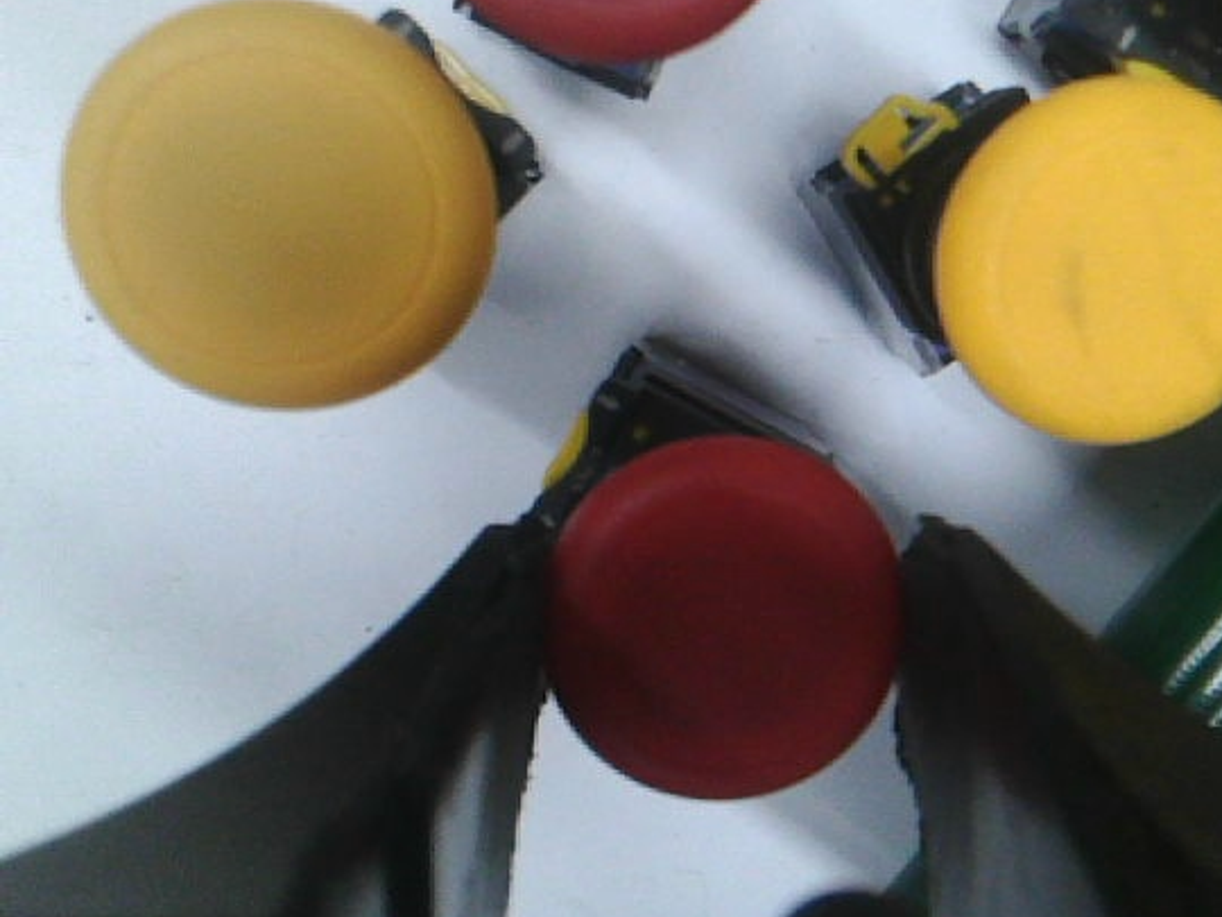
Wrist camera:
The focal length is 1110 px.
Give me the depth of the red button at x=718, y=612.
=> 11.9cm
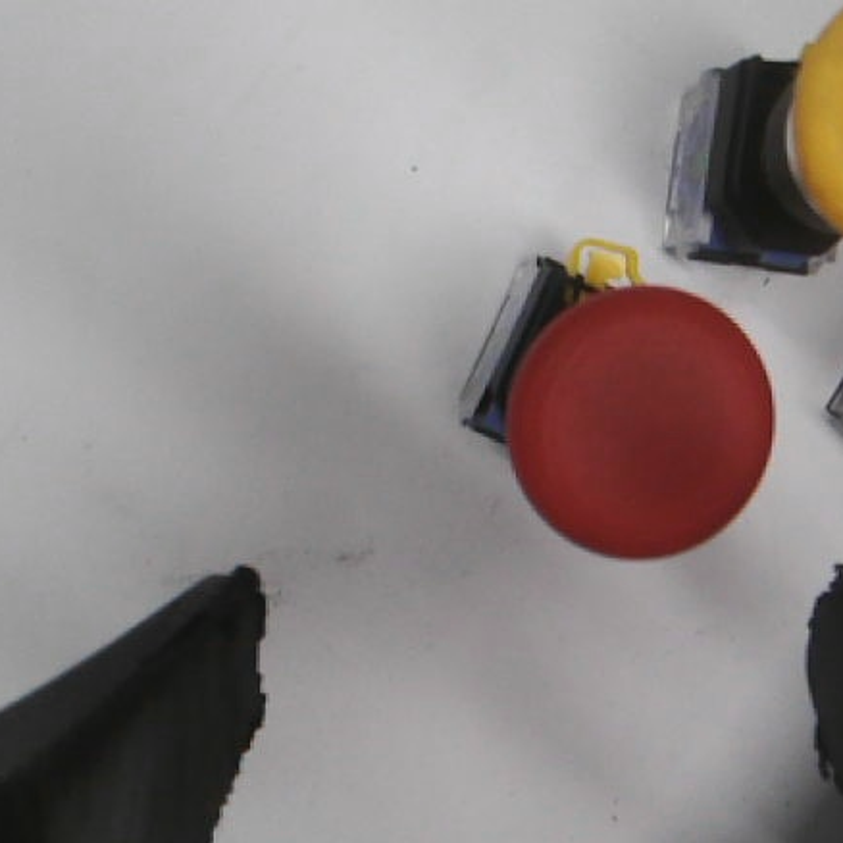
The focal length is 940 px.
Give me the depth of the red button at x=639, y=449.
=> 13.1cm
